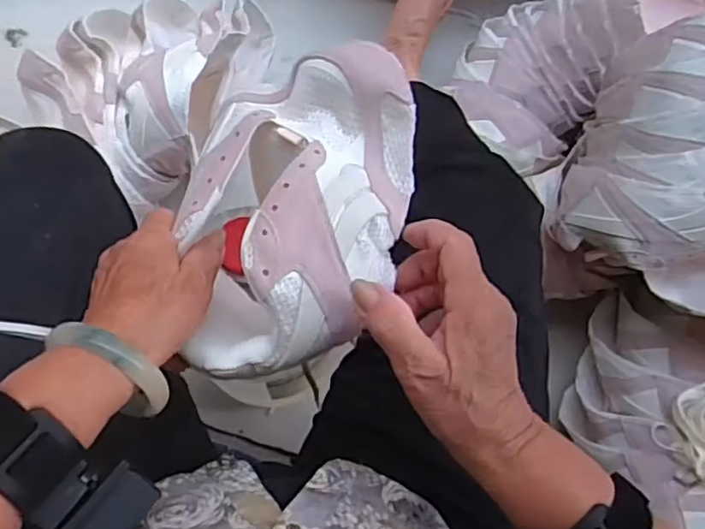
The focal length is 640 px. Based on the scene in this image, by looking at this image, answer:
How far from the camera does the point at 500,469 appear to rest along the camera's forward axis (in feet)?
1.020

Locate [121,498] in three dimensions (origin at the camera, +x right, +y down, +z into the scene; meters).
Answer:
(-0.112, 0.113, 0.308)

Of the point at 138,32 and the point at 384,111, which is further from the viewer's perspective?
the point at 138,32

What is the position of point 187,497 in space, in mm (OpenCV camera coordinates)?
(-90, 128, 350)

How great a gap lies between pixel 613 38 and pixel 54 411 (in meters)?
0.683

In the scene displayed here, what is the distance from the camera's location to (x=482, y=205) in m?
0.507

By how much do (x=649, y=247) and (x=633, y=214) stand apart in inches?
1.41

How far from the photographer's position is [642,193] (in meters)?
0.586

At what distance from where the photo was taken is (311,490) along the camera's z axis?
345mm

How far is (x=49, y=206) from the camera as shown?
0.411 metres

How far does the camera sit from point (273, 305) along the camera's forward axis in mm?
332

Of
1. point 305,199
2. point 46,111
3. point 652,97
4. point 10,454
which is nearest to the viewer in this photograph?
point 10,454

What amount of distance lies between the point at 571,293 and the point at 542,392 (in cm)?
30.1

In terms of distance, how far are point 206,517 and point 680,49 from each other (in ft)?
1.892

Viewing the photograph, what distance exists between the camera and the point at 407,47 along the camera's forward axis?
2.540 ft

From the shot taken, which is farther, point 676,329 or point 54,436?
point 676,329

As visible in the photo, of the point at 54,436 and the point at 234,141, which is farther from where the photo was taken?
the point at 234,141

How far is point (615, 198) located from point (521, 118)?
0.549 feet

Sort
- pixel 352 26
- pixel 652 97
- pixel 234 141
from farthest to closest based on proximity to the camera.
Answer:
pixel 352 26
pixel 652 97
pixel 234 141

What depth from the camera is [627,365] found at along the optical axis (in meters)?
0.708

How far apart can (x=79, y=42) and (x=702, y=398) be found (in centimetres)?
73.3

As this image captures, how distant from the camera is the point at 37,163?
1.394ft

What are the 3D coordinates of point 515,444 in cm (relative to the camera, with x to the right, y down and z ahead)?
(8.0, 8.9, 31.4)
